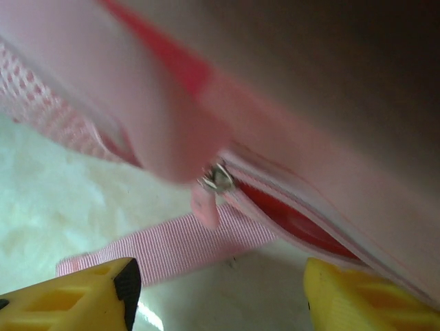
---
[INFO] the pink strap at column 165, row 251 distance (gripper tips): 4.7 cm
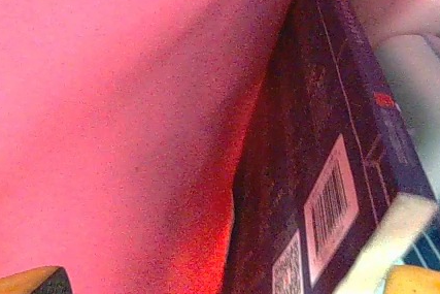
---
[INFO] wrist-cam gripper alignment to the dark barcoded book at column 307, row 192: 2.5 cm right, then 0.1 cm up
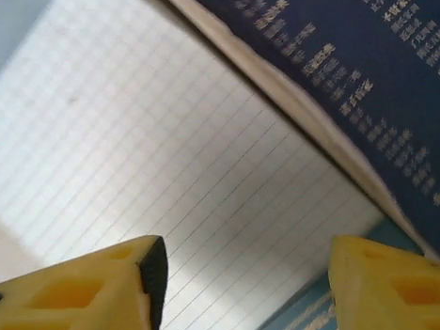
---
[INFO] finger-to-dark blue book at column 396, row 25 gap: 7.1 cm
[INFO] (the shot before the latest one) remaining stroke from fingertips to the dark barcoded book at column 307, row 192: 3.6 cm
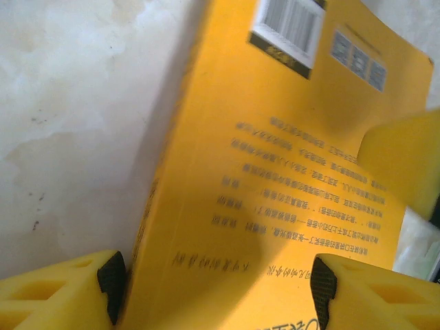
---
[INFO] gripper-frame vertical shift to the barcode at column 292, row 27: 7.5 cm up
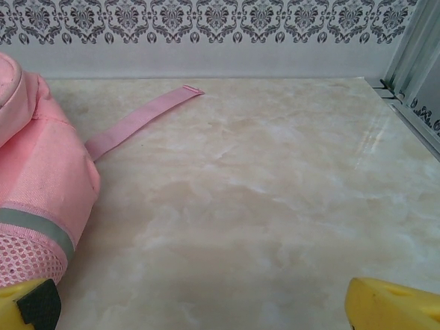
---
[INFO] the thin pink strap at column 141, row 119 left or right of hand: left
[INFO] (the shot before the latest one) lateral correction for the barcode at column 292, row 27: right
